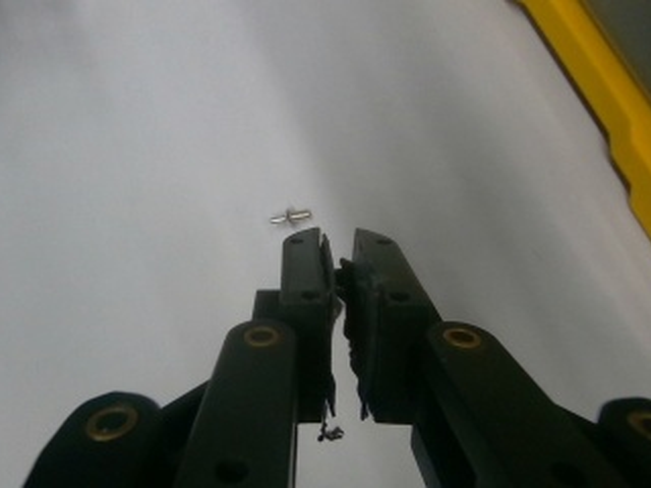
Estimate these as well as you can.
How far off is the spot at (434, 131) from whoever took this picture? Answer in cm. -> 22.5
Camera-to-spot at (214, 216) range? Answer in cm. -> 21.8
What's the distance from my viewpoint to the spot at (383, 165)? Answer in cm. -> 22.2
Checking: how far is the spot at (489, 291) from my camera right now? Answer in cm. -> 21.1
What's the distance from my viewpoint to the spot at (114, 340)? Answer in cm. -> 20.7
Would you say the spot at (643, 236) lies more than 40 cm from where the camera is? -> Nope
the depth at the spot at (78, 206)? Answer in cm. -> 21.8
